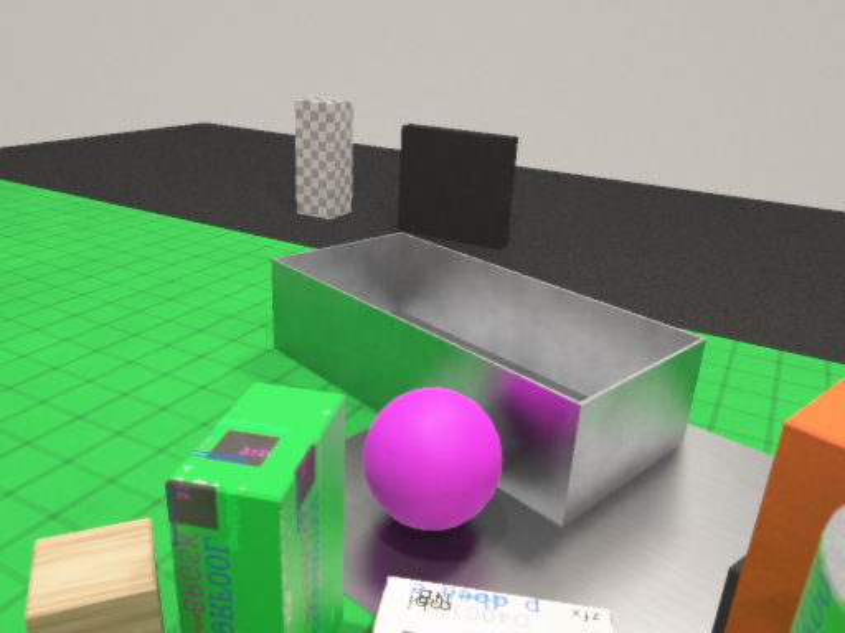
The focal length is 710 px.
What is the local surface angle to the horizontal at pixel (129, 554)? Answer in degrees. 0
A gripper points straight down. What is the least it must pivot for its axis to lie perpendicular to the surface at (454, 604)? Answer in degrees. 0
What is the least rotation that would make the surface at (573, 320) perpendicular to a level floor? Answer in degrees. 0
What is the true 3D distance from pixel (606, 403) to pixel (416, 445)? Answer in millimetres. 82
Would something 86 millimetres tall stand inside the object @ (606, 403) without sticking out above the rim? No.
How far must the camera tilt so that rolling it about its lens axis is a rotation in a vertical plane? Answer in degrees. 22
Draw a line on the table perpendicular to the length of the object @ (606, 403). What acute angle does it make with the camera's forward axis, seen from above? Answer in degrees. 47
